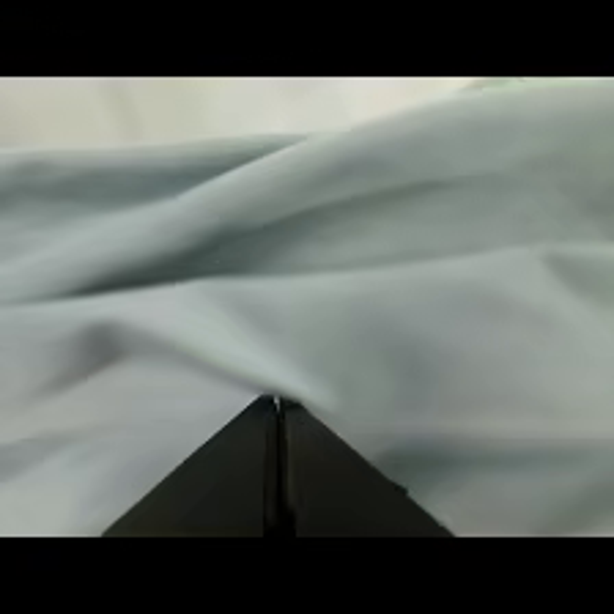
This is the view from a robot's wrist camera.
Prompt: In this image, is the spot at column 17, row 100 over 34 cm away from the camera? True or false?
Response: false

Prompt: How far does the spot at column 160, row 111 lie from the point of view of this shot? Tell me briefly.
Response: Depth: 23.6 cm.

Prompt: Find the real distance, not the image one, between the spot at column 31, row 94 and the spot at column 116, row 108. Tell me briefly.
Response: Around 2.9 cm, point to point.

Prompt: What's the distance to the spot at column 42, row 100 from the camera position? Tell me briefly.
Response: 21.0 cm or so.

Prompt: Estimate the camera's range to the spot at column 31, row 94. Tell me briefly.
Response: Roughly 20.7 cm from the viewpoint.

